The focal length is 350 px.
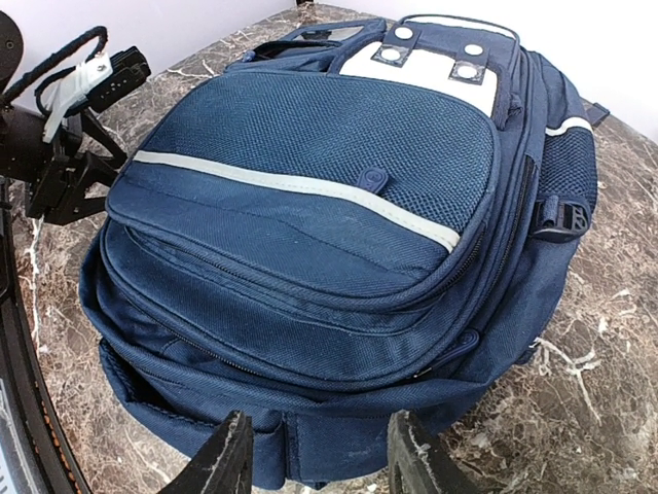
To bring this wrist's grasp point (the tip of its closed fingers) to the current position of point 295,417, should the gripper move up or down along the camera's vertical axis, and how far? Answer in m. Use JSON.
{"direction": "down", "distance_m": 0.029}

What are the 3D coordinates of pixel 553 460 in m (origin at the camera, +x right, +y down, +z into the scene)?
(0.157, 0.142, 0.170)

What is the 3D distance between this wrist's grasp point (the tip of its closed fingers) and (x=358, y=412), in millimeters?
54

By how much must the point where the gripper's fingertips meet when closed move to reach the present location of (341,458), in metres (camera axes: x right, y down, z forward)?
(0.011, 0.056, 0.066)

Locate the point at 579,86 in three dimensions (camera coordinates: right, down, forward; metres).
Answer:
(0.383, -0.237, 0.385)

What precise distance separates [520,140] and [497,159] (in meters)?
0.054

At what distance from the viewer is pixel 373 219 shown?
0.503ft

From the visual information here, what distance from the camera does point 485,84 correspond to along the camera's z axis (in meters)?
0.208

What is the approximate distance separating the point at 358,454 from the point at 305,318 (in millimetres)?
79

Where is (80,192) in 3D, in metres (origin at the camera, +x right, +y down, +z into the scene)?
(-0.186, -0.043, 0.228)

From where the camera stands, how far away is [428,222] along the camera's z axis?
0.490 ft

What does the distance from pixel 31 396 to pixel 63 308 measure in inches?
3.76

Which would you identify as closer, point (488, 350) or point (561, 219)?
point (488, 350)

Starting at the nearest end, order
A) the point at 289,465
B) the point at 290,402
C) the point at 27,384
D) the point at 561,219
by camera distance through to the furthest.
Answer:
1. the point at 290,402
2. the point at 289,465
3. the point at 561,219
4. the point at 27,384

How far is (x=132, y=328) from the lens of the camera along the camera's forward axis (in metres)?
0.175

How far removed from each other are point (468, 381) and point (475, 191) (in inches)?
3.51

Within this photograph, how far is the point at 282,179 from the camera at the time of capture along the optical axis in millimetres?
178

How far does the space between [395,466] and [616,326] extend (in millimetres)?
249

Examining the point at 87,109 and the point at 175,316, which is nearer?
the point at 175,316

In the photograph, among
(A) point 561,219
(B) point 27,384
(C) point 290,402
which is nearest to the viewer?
(C) point 290,402

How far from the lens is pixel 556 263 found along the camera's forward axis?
0.169 m

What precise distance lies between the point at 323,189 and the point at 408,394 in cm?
10.1

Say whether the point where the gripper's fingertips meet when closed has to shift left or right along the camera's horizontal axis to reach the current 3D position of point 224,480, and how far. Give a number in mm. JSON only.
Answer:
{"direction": "left", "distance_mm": 22}

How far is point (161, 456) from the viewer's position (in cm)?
20.4

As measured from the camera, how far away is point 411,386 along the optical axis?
13.8 cm

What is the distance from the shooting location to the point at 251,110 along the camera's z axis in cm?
21.4

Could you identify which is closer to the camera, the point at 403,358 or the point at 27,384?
the point at 403,358
